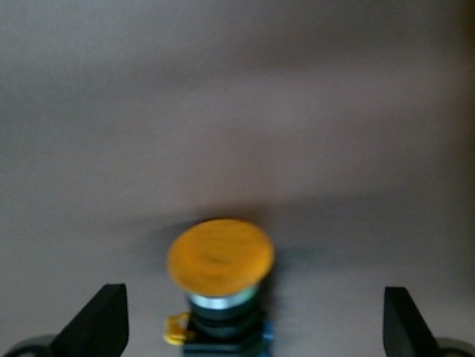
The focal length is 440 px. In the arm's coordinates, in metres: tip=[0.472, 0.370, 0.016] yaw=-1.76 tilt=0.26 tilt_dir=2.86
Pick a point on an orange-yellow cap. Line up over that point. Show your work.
Orange-yellow cap: pixel (217, 258)
Spot straight below the gripper: (261, 297)
Offset right in the image ~ -0.016 m
Offset up in the image ~ 0.017 m
Image right, in the arm's axes = (cos(yaw), sin(yaw)) = (cos(-1.76), sin(-1.76)) = (-0.188, -0.982)
Image up, in the arm's axes = (-sin(yaw), cos(yaw)) = (0.982, -0.188)
Move = offset right * image right + offset up * image up = -0.016 * (-0.188, -0.982) + 0.017 * (0.982, -0.188) = (0.020, 0.013) m
New position = tip + move = (0.472, 0.370) + (0.020, 0.013) = (0.492, 0.383) m
Length of the move = sqrt(0.020**2 + 0.013**2) = 0.024 m
Lined up to begin with (within 0.02 m)? 0.024 >= 0.02, so no
